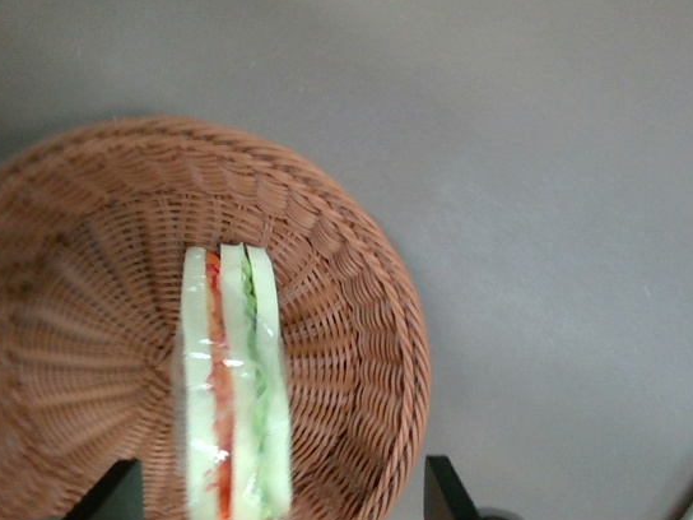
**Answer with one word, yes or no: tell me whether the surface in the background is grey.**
Yes

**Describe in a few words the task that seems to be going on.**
Picking or placing a wrapped sandwich

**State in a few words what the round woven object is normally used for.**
Holding or carrying items

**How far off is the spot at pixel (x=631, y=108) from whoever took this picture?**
32.4 cm.

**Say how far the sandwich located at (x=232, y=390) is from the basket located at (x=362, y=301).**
9.7 cm.

